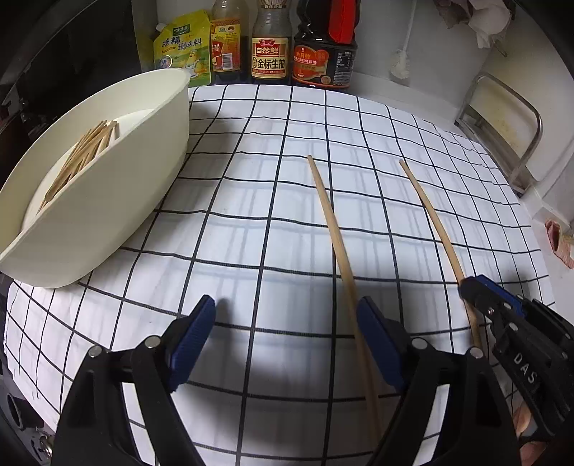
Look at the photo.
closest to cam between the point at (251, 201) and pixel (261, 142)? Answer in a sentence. The point at (251, 201) is nearer the lens.
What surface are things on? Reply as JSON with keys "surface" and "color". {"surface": "tiled counter", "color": "white with dark grid lines"}
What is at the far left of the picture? It is a large white bowl with wooden sticks inside.
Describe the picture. Black gripper fingers reach over a white tiled counter with two loose wooden chopsticks, a white bowl holding more sticks, and bottles and a yellow packet at the back.
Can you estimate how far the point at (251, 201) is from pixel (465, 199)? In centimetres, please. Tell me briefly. Close to 24.6 cm.
